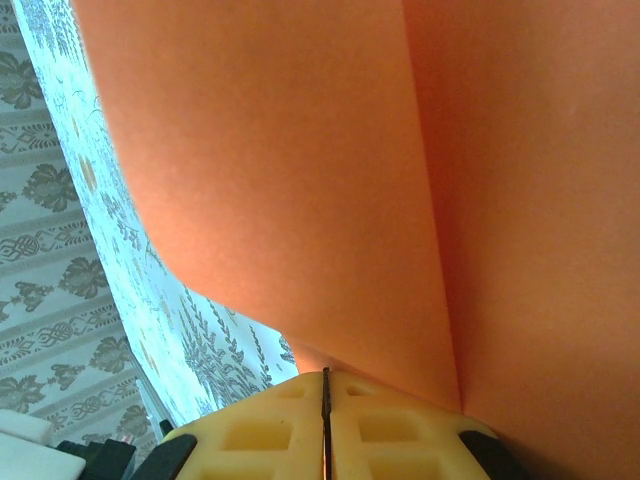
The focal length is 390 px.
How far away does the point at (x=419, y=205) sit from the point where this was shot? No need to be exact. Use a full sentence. The z-distance from the camera to the point at (x=419, y=205) is 0.06 m.
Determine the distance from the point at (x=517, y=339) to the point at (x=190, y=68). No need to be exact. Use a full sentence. The 3D distance between the point at (x=517, y=339) and the point at (x=190, y=68) comes to 0.07 m.
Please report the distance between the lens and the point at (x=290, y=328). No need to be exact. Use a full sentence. From the viewpoint of this photo, the point at (x=290, y=328) is 0.08 m away.
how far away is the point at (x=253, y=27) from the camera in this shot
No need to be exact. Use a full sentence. The point at (x=253, y=27) appears at a camera distance of 0.06 m.
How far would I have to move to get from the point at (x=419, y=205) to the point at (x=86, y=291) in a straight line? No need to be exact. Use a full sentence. The point at (x=419, y=205) and the point at (x=86, y=291) sit about 0.66 m from each other.
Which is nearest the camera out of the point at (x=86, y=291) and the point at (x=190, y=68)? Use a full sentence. Out of the point at (x=86, y=291) and the point at (x=190, y=68), closest to the camera is the point at (x=190, y=68).
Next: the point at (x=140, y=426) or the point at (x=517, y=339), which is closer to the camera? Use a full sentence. Between the point at (x=140, y=426) and the point at (x=517, y=339), the lens is nearest to the point at (x=517, y=339).
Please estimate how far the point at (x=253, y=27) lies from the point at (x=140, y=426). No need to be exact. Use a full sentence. The segment joining the point at (x=253, y=27) and the point at (x=140, y=426) has a length of 0.80 m.
